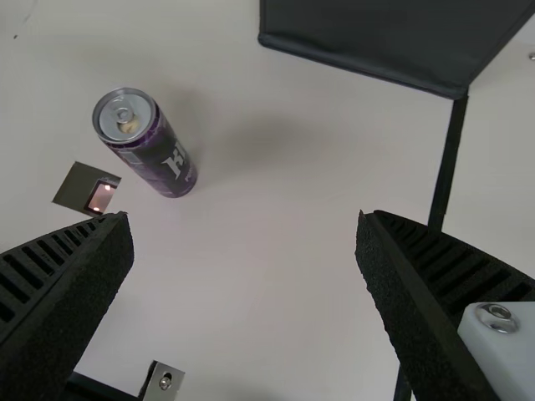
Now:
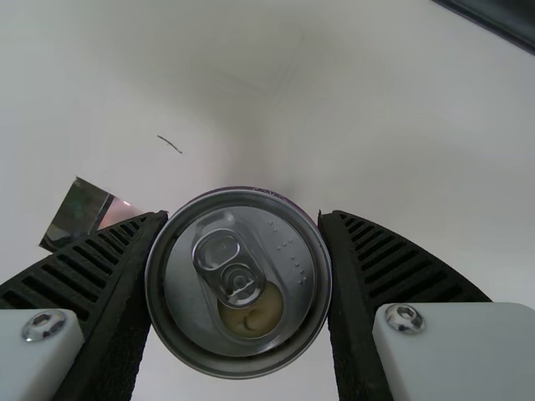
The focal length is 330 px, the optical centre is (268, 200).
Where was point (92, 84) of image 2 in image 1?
[84, 112]
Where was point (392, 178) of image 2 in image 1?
[256, 135]
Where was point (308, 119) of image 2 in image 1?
[204, 112]
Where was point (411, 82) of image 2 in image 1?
[260, 85]
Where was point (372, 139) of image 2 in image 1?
[242, 116]
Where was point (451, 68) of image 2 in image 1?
[282, 76]
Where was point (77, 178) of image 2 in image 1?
[75, 162]
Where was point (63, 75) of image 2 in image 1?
[69, 110]
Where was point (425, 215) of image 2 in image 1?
[278, 151]
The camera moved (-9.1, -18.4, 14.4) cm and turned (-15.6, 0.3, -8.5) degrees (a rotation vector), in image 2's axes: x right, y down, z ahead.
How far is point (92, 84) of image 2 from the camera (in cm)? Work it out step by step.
Match in image 1: (84, 112)
Lens distortion: small
With the camera's turn undone = (84, 112) rotated by (15.6, -0.3, 8.5) degrees = (81, -27)
Parallax in y = -27 − 84 = -111 px
Pixels from centre = -27 − 200 = -227 px
Depth = (focal length × move down − pixels from centre × move ahead) ÷ parallax = (330 × (-18.4) − (-227) × 14.4) ÷ (-111) = (-6072 − (-3268.8)) ÷ (-111) = -2803.2 ÷ (-111) = 25.3 cm
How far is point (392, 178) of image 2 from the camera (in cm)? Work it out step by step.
Match in image 1: (256, 135)
Lens distortion: small
With the camera's turn undone = (256, 135) rotated by (15.6, -0.3, 8.5) degrees = (271, 33)
Parallax in y = 33 − 178 = -145 px
Pixels from centre = 33 − 200 = -167 px
Depth = (focal length × move down − pixels from centre × move ahead) ÷ parallax = (330 × (-18.4) − (-167) × 14.4) ÷ (-145) = (-6072 − (-2404.8)) ÷ (-145) = -3667.2 ÷ (-145) = 25.3 cm
